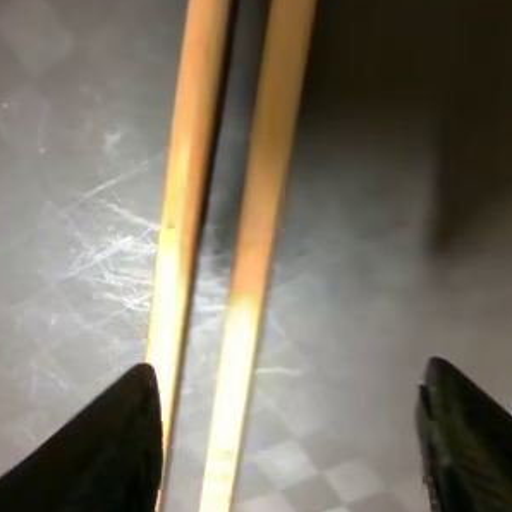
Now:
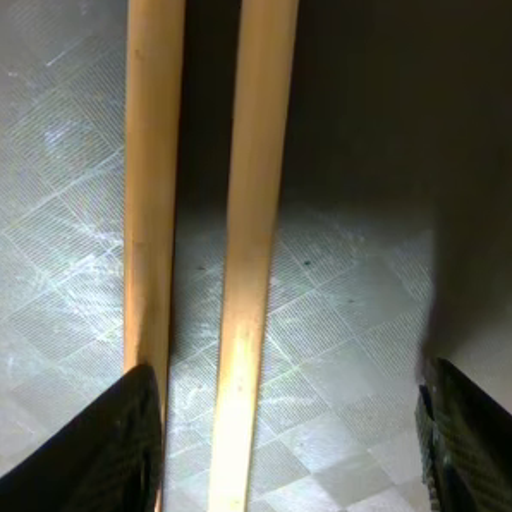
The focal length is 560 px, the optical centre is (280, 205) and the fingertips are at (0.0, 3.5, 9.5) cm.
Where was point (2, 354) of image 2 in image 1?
[47, 316]
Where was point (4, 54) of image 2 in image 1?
[82, 72]
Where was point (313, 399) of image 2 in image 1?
[301, 371]
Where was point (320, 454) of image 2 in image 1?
[304, 421]
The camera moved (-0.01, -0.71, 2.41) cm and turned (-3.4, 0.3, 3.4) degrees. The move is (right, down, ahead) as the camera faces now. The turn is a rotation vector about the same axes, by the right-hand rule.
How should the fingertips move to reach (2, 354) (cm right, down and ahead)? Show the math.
Match in image 1: (47, 316)
Lens distortion: small
With the camera's turn undone = (47, 316) rotated by (3.4, -0.3, -3.4) degrees = (52, 296)
Shift in y = 296 − 354 = -58 px
Pixels from centre = 296 − 205 = 91 px
Depth = (focal length × move down − pixels from centre × move ahead) / shift = (560 × (-0.71) − 91 × 2.41) / (-58) = (-397.6 − 219.31) / (-58) = -616.91 / (-58) = 10.6 cm
Right of the camera = (x − centre x) × depth / focal length = (2 − 280) × 10.6 / 560 = -5.3 cm
Down from the camera = (y − centre y) × depth / focal length = (354 − 205) × 10.6 / 560 = 2.8 cm
From the fingertips = (right, down, depth) − fingertips = (-5.3, 2.8, 10.6) − (0.0, 3.5, 9.5) = (-5.3, -0.7, 1.1) cm
Would the fingertips close on that exact spot? no
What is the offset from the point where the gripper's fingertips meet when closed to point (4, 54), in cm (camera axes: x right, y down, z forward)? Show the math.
Match in image 1: (82, 72)
Lens distortion: small
With the camera's turn undone = (82, 72) rotated by (3.4, -0.3, -3.4) degrees = (67, 48)
Shift in x = 67 − 4 = 63 px
Pixels from centre = 67 − 280 = -213 px
Depth = (focal length × move right − pixels from centre × move ahead) / shift = (560 × (-0.01) − (-213) × 2.41) / 63 = (-5.6 − (-513.33)) / 63 = 507.73 / 63 = 8.1 cm
Right of the camera = (x − centre x) × depth / focal length = (4 − 280) × 8.1 / 560 = -4.0 cm
Down from the camera = (y − centre y) × depth / focal length = (54 − 205) × 8.1 / 560 = -2.2 cm
From the fingertips = (right, down, depth) − fingertips = (-4.0, -2.2, 8.1) − (0.0, 3.5, 9.5) = (-4.0, -5.7, -1.4) cm
Would the fingertips close on that exact spot? no
